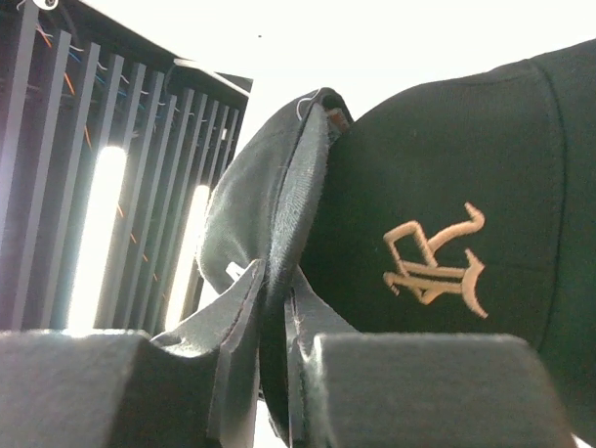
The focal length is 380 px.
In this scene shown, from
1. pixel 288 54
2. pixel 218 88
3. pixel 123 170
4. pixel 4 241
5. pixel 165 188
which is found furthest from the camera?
pixel 218 88

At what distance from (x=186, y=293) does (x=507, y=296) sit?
3112 mm

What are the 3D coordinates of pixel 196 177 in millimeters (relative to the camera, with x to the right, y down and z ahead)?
(-750, -344, 2800)

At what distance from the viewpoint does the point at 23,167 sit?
1.635 metres

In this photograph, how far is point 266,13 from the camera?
80.4 cm

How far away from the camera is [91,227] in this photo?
1963 millimetres

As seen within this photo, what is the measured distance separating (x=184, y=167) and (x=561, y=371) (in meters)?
2.672

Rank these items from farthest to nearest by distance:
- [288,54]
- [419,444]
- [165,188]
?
1. [165,188]
2. [288,54]
3. [419,444]

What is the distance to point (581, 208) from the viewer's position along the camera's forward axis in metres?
0.121

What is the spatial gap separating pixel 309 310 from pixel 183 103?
2562 millimetres

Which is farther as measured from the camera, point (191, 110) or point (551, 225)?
point (191, 110)

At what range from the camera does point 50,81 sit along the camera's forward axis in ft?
5.118

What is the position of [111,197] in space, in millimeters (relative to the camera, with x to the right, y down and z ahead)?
(-1006, -145, 2026)

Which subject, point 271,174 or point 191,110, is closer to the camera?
point 271,174

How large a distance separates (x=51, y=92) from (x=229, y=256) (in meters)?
1.805

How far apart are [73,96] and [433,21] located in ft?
5.532

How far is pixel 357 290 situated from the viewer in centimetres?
17.8

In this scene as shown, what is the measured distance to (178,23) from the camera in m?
1.672

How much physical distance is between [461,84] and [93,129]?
207.2 cm

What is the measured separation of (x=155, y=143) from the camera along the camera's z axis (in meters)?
2.353

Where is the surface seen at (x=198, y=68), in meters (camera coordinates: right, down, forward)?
(-0.634, -0.990, 2.399)

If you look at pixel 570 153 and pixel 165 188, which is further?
pixel 165 188

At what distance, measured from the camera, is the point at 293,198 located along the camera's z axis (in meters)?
0.133
